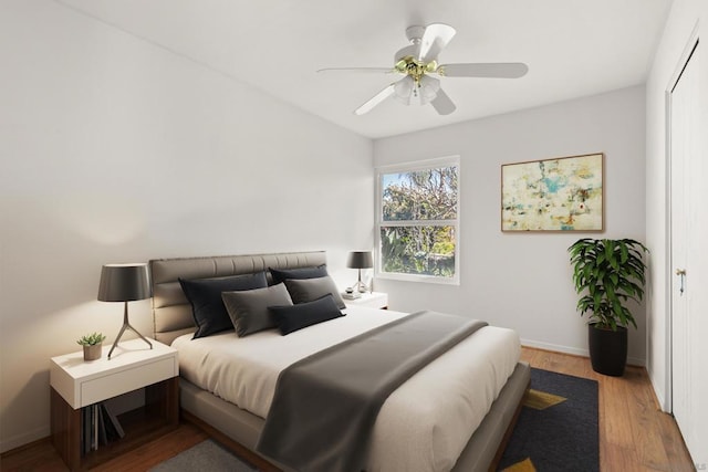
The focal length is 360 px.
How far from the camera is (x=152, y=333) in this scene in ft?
8.82

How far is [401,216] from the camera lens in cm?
514

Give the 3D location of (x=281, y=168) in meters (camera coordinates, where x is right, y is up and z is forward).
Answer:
(-0.77, 0.72, 3.81)

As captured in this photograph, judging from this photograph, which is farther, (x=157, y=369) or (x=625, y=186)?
(x=625, y=186)

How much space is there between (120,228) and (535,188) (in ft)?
13.0

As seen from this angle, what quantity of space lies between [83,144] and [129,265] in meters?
0.91

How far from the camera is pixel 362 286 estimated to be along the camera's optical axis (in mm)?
4754

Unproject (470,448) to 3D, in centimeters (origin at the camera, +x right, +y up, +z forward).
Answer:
(55, -100, 168)

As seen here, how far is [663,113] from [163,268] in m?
3.87

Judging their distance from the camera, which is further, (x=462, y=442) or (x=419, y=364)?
(x=419, y=364)

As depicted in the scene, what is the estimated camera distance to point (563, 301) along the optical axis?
379 centimetres

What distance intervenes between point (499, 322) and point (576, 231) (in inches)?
51.7

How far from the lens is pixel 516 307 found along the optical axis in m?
4.08

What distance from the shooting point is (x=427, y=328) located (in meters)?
2.60

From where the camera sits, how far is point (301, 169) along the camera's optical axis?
13.3 feet

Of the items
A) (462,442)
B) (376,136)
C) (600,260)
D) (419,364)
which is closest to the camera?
(462,442)

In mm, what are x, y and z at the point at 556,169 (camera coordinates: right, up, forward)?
(2169, 709, 3812)

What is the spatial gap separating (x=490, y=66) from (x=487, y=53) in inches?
27.4

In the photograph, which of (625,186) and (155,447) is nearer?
(155,447)

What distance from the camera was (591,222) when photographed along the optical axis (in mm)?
3639

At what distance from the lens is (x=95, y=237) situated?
242cm

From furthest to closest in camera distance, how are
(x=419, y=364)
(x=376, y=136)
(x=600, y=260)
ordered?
(x=376, y=136), (x=600, y=260), (x=419, y=364)

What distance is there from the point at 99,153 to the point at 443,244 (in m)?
3.77
